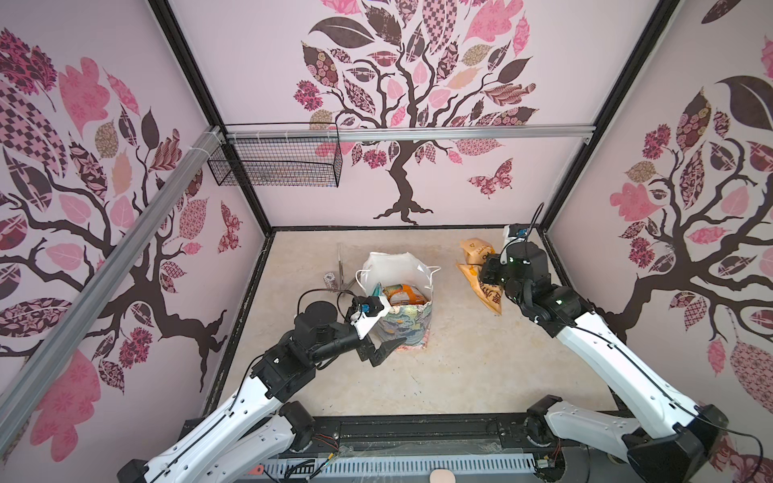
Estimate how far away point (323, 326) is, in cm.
49.9
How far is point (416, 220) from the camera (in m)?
1.26
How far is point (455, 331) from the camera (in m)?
0.94
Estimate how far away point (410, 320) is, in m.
0.75
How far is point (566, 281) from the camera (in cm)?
112.2
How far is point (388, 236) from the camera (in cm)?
121.8
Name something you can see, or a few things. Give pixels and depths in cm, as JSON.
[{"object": "metal tongs", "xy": [340, 265], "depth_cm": 109.4}]
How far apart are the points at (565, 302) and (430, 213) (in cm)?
78.5
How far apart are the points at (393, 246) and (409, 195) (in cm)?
21.6
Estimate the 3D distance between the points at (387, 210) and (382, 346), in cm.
74.5
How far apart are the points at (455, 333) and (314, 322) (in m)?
0.57
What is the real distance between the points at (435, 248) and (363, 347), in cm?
65.2
